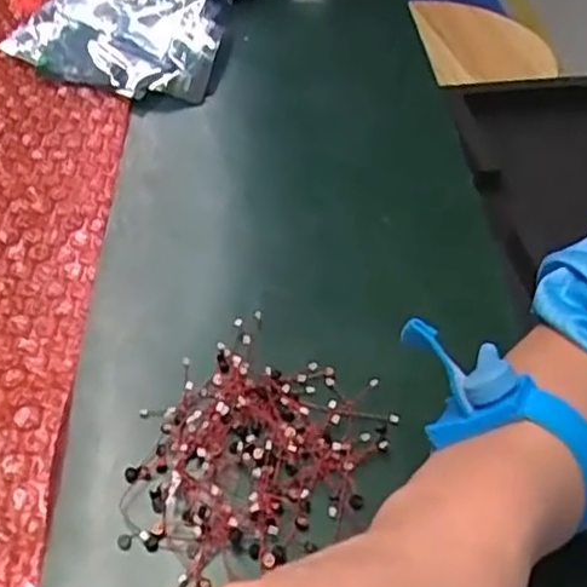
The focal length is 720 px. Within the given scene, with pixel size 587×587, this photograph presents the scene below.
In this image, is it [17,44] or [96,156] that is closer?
[96,156]

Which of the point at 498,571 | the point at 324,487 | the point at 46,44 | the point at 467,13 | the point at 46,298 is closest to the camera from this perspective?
the point at 498,571

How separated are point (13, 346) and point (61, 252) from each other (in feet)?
0.18

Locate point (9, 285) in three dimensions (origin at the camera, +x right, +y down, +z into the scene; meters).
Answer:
(-0.130, -0.004, 0.327)

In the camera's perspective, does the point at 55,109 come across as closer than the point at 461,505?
No

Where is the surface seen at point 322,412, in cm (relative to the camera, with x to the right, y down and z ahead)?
(1.2, 4.8, 29.7)

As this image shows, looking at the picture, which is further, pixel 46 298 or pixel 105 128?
pixel 105 128

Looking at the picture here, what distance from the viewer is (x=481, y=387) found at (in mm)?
218

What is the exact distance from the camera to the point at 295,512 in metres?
0.27

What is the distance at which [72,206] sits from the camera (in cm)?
36.1

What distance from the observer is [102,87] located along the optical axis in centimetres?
41.9

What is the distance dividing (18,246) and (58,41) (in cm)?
16.8

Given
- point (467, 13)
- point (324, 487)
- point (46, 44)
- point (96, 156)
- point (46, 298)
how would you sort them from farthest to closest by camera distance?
1. point (467, 13)
2. point (46, 44)
3. point (96, 156)
4. point (46, 298)
5. point (324, 487)

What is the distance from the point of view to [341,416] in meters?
0.29

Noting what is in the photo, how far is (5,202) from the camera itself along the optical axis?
0.36m

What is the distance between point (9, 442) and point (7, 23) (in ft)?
1.02

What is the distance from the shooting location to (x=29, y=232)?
347mm

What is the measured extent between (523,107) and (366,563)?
0.59m

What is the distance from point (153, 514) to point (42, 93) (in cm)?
26.4

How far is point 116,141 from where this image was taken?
39.5 cm

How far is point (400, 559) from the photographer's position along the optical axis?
0.15 metres

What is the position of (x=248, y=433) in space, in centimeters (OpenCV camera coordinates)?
(-1.8, 5.5, 28.4)

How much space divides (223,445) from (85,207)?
0.494ft
